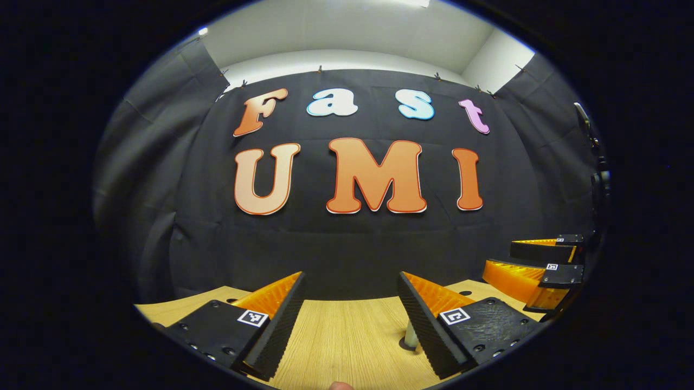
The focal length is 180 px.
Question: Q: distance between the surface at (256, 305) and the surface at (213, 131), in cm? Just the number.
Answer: 74.4

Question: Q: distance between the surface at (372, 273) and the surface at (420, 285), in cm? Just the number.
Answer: 35.0

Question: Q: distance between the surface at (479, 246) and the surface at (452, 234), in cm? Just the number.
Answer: 12.0

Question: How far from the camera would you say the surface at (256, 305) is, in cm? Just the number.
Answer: 7.3

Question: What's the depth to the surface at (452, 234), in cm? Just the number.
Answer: 42.9

